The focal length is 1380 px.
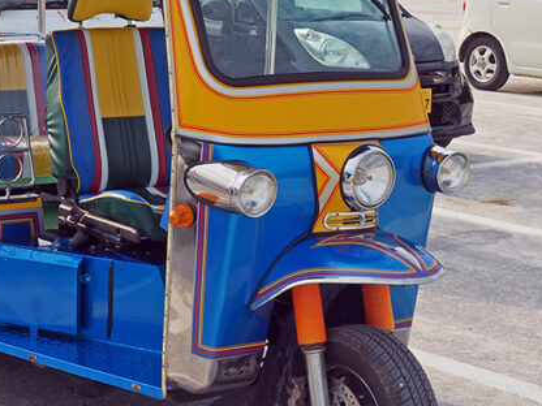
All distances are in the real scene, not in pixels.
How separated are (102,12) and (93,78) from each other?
369 millimetres

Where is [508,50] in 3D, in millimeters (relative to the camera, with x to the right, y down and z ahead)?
(2552, -1651, 15030)

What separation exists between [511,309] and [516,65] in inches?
322

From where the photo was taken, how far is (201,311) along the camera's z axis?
461cm

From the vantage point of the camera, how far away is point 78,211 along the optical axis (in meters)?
5.43

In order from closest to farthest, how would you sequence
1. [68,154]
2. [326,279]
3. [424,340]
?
[326,279], [68,154], [424,340]

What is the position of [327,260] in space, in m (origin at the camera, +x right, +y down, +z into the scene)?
(0.18, 0.19, 4.56)

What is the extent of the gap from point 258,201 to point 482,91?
1127 centimetres

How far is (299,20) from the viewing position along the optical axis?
493 cm

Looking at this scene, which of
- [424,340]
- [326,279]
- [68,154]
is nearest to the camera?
[326,279]

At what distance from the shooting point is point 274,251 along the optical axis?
183 inches

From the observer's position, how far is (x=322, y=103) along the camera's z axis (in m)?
4.79

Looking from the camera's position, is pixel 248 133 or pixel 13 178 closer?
pixel 248 133

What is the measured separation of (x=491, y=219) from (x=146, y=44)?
4019mm

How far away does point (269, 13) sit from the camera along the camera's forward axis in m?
4.85

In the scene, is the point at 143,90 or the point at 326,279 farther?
the point at 143,90

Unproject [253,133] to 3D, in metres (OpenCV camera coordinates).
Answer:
(-0.06, -0.23, 4.63)

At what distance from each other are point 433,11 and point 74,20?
68.7 ft

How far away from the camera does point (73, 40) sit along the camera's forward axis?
5585mm

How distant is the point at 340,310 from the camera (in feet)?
15.9

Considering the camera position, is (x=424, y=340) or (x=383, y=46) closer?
(x=383, y=46)

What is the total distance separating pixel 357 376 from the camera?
4522 mm

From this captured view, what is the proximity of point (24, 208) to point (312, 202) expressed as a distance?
1.37m
